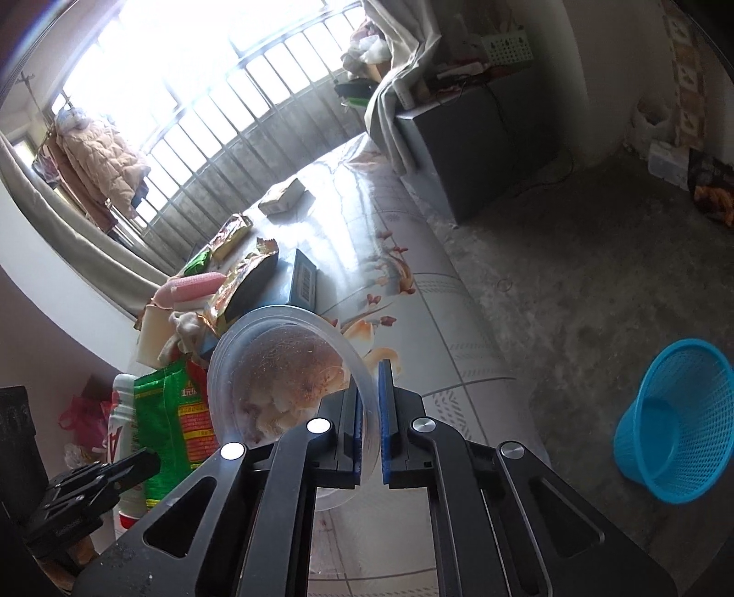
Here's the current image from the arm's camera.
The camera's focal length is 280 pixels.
The depth of the point at column 155, row 196 minus the depth of the counter at pixel column 413, row 321 comes out to 57.9 inches.
Checking the point at column 407, row 77 against the point at column 358, row 292, the farther from the camera turns out to be the point at column 407, row 77.
The point at column 370, row 345 appears at a camera distance of 7.1 inches.
Looking through the camera, the point at column 257, row 157 is about 69.8 inches away.
